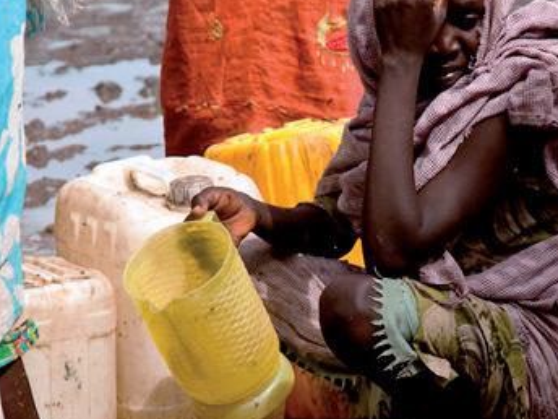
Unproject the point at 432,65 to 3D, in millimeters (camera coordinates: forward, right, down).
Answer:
(3586, 292, -274)

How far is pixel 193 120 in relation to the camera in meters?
4.87

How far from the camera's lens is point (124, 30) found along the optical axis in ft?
29.7

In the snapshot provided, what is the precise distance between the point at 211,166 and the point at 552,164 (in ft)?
2.77

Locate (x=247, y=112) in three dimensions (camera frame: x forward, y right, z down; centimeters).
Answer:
(480, -8, -24)

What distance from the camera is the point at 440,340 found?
134 inches

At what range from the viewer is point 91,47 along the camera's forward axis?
8.73 metres

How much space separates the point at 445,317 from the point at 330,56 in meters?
1.45

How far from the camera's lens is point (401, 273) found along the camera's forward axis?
3.45 m

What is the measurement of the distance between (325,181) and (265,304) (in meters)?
0.30

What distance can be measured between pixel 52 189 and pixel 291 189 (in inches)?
96.2

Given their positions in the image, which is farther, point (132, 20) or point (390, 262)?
point (132, 20)

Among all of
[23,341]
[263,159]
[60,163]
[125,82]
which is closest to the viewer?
[23,341]

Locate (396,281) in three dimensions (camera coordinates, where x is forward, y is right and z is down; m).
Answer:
(3.44, 0.22, 0.13)

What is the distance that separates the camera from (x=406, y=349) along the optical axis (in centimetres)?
338

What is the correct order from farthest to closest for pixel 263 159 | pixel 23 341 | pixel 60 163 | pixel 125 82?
pixel 125 82 > pixel 60 163 > pixel 263 159 > pixel 23 341

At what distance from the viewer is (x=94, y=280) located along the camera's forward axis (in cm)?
376

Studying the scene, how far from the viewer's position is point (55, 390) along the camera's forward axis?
3717 mm

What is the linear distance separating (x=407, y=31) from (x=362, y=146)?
333 mm

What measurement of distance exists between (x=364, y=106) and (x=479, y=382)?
2.11 feet

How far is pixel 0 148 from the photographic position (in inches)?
116

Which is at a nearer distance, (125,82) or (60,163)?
(60,163)
